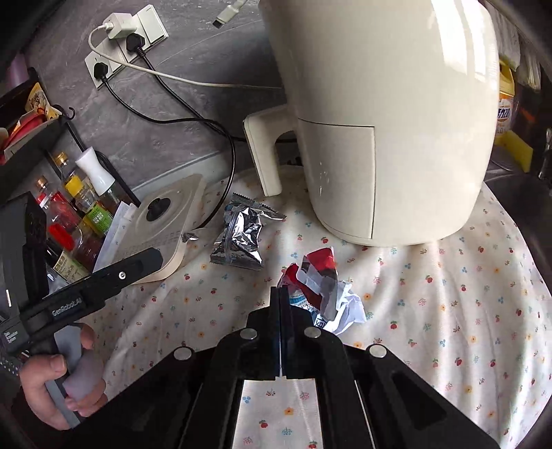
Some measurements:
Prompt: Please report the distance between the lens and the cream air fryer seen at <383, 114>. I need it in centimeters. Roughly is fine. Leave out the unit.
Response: 10

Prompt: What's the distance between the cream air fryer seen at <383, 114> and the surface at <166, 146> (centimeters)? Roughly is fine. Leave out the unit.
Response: 39

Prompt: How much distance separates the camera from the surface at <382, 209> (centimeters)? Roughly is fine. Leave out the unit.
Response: 16

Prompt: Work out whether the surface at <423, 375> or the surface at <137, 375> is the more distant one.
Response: surface at <137, 375>

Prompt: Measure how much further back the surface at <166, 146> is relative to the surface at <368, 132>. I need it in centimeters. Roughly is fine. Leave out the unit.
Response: 24

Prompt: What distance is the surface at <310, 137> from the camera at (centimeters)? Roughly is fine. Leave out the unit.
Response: 15

